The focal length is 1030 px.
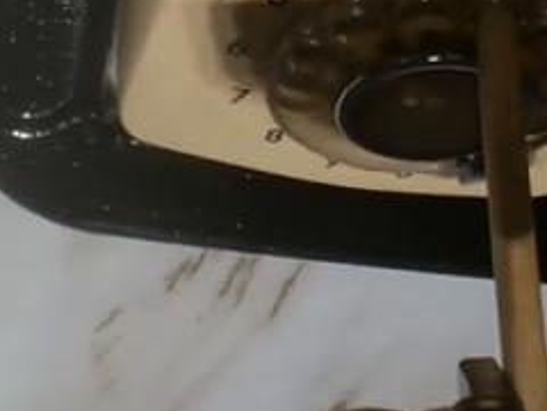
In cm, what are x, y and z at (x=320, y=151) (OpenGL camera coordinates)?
(1.2, 1.4, -26.2)

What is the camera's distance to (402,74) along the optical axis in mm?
220

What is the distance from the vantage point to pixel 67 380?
0.40 metres

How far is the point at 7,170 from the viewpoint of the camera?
32.1 cm

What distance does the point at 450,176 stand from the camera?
27.9cm

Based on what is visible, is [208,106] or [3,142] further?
[3,142]

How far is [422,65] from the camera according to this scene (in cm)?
21.6

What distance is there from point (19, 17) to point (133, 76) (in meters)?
0.05

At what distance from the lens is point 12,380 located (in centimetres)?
39.4

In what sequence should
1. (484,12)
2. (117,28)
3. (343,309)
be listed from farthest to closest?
1. (343,309)
2. (117,28)
3. (484,12)

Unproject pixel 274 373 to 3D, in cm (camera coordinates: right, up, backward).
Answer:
(0.1, -6.5, -40.4)

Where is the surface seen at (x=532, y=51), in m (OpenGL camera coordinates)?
(0.056, 0.033, -0.219)

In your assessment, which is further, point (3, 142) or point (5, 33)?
point (3, 142)

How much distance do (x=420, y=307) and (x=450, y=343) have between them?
24 millimetres

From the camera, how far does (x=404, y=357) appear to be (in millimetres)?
405

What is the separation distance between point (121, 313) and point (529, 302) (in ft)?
0.75

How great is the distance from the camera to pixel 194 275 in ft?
1.21

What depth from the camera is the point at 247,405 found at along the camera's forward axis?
0.41m

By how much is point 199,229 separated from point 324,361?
0.09 meters

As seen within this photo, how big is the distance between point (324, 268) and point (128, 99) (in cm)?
13.2

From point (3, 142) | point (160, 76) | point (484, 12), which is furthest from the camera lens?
point (3, 142)

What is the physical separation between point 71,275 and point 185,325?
4.7cm

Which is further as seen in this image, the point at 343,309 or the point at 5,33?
the point at 343,309
